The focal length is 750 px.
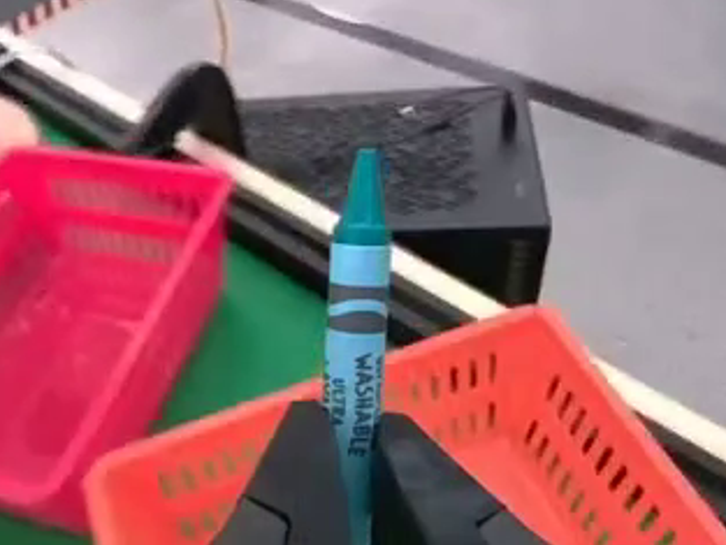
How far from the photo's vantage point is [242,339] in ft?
1.042

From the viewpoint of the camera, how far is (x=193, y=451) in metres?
0.237

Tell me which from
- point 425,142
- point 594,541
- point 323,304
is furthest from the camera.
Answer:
point 425,142

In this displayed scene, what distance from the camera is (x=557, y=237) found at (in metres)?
1.516

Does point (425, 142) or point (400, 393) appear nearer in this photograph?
point (400, 393)

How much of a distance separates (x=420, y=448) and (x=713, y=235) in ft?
5.091

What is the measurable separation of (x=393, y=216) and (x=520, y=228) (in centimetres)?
12.3

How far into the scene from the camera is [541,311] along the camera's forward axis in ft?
0.817

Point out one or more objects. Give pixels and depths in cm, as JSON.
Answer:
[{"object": "blue crayon", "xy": [358, 342], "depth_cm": 9.8}]

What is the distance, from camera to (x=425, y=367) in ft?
0.818

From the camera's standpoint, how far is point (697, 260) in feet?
4.780

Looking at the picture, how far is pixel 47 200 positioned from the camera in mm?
330

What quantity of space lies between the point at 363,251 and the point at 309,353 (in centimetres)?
21.8

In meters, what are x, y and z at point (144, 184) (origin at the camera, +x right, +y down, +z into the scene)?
(-0.092, -0.037, 0.313)

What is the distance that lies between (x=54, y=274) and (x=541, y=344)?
22.2 centimetres

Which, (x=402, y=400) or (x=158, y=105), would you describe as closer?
(x=402, y=400)

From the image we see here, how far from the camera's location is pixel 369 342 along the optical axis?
0.098 meters

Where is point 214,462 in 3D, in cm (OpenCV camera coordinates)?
(-5.0, 6.3, 24.3)
